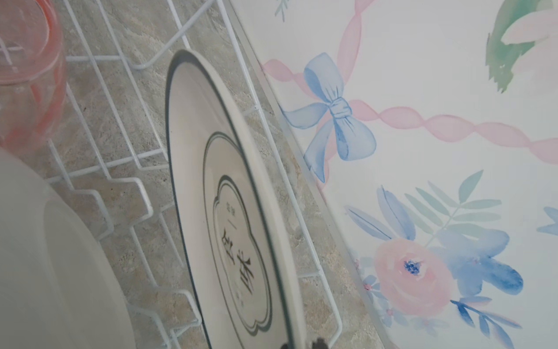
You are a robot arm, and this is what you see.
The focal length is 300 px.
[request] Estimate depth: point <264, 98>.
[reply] 41.4cm
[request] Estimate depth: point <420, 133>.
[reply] 35.5cm
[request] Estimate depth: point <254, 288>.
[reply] 13.6cm
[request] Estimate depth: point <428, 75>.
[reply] 32.4cm
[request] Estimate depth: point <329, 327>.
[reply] 40.8cm
